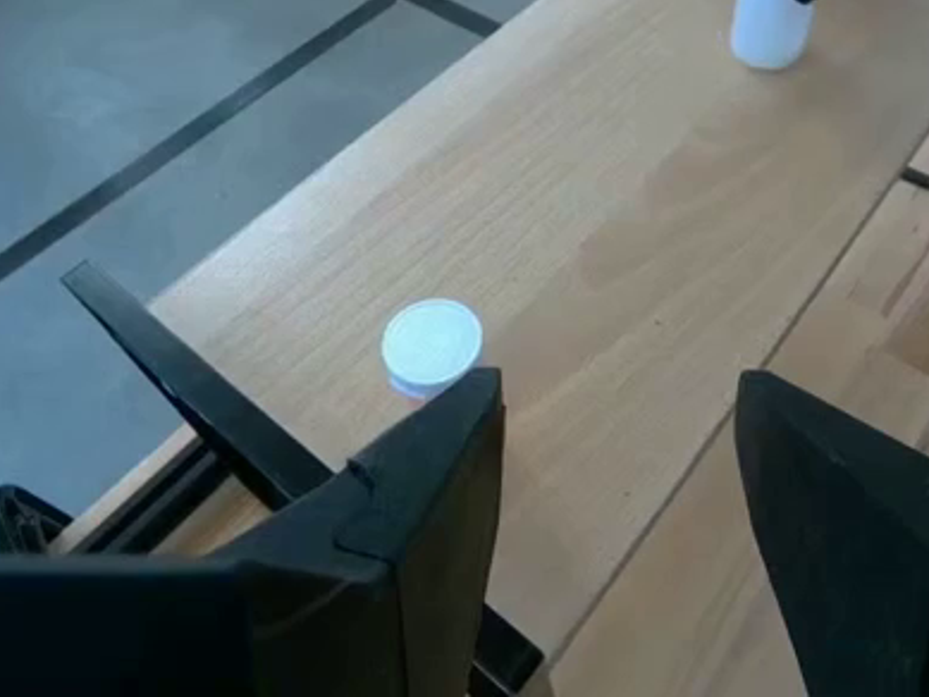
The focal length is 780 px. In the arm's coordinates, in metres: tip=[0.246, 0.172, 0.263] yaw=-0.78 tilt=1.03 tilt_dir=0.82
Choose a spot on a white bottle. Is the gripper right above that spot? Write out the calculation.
White bottle: at (772, 13)
Spot straight below the gripper: (627, 645)
Gap right in the image ≈ 0.073 m
Gap up in the image ≈ 0.244 m
Image right, in the arm's axes = (cos(yaw), sin(yaw)) = (cos(-0.78), sin(-0.78)) = (0.711, -0.703)
Image up, in the arm's axes = (-sin(yaw), cos(yaw)) = (0.703, 0.711)
Move = gap right × image right + gap up × image up = 0.073 × (0.711, -0.703) + 0.244 × (0.703, 0.711) = (0.223, 0.122) m
New position = tip + move = (0.246, 0.172) + (0.223, 0.122) = (0.469, 0.294) m
Distance to move = √(0.223² + 0.122²) = 0.254 m
Lined up (within 0.02 m)? 0.254 ≥ 0.02, so no
